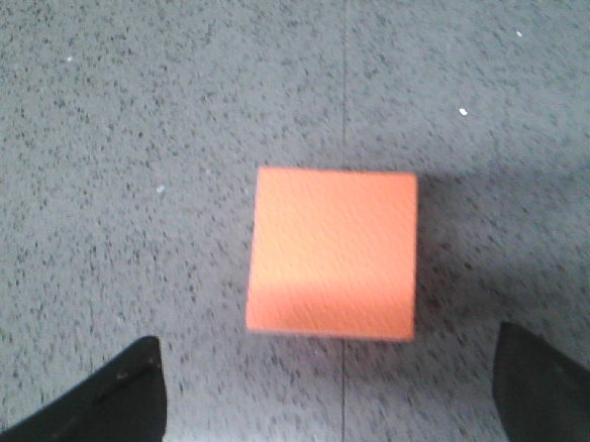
<question>What is the separation between the fingertips and the orange cube at (333, 274)? (Unit: cm) Number only.</question>
<answer>6.6</answer>
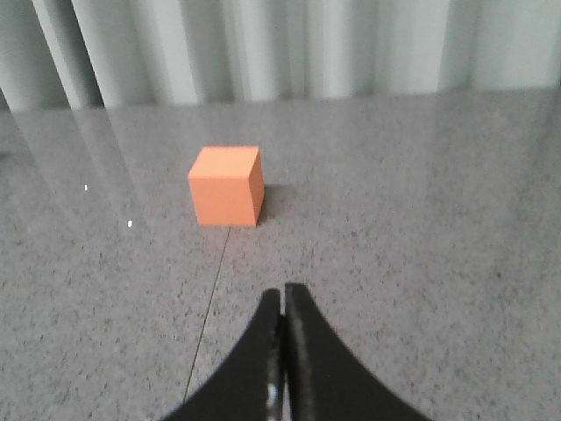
<question>What is the separation between the fingertips and the orange cube at (226, 183)? (Unit: cm) Number only.</question>
<answer>30.4</answer>
